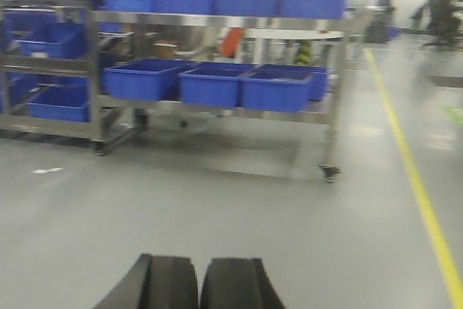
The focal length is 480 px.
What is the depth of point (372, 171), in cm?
281.7
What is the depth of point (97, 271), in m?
1.84
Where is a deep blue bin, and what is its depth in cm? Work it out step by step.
Location: (302, 2)
Edge pixels: (281, 3), (346, 3)
Size in the image = 346 - 281 = 65 px
Actual size ~ 31.3 cm
Distance = focal length * actual size / size in the image = 480 * 31.3 / 65 = 231.1 cm
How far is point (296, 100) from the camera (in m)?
2.56
